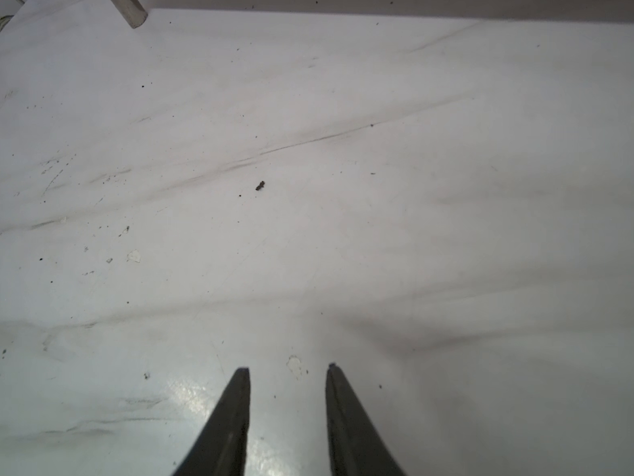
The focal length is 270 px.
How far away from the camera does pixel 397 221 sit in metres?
0.159

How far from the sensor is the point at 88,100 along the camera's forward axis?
0.853ft

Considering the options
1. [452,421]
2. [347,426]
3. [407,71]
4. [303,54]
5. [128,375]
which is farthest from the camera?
[303,54]

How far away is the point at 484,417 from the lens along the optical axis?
0.416ft

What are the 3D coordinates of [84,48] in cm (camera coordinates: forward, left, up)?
(29.7, 29.3, 22.2)

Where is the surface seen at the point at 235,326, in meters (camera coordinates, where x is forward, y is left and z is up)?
(0.157, 0.049, -0.048)

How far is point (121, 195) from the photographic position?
207 mm

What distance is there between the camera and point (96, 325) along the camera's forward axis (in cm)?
17.3

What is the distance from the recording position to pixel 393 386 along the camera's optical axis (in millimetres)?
135

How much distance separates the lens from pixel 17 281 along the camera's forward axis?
0.200 m

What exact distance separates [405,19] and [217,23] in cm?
17.9

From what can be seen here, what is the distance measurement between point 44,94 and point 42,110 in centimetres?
2.8

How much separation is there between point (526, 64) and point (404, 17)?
8.9 cm

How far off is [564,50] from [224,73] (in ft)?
0.773

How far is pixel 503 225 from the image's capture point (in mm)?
149

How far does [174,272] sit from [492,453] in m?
0.185

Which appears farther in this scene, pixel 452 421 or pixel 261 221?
pixel 261 221

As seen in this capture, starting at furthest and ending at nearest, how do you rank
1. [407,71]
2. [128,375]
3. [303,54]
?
[303,54] → [407,71] → [128,375]

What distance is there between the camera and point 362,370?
5.49 inches

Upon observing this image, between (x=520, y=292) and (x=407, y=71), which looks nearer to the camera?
(x=520, y=292)

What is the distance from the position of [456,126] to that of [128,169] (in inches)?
9.88

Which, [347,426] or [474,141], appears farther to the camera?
[474,141]

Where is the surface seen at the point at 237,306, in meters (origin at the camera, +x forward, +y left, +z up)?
(0.160, 0.049, -0.038)
